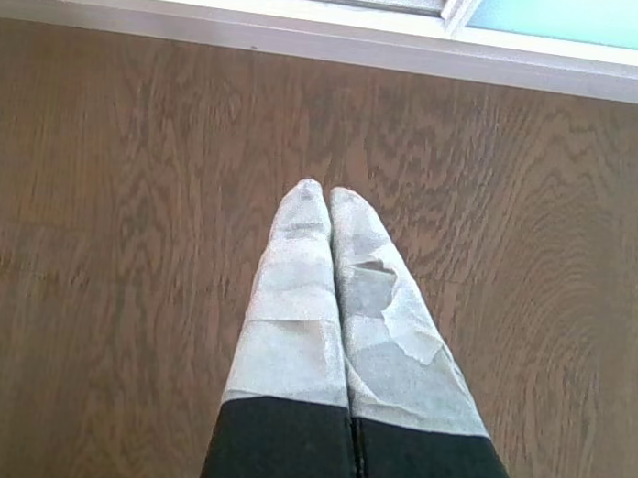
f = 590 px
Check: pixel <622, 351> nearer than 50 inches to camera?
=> yes
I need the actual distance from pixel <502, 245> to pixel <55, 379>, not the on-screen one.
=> 19.8 inches
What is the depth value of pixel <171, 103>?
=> 25.1 inches
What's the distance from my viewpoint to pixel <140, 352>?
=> 24.0 inches
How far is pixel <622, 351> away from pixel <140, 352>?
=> 20.7 inches
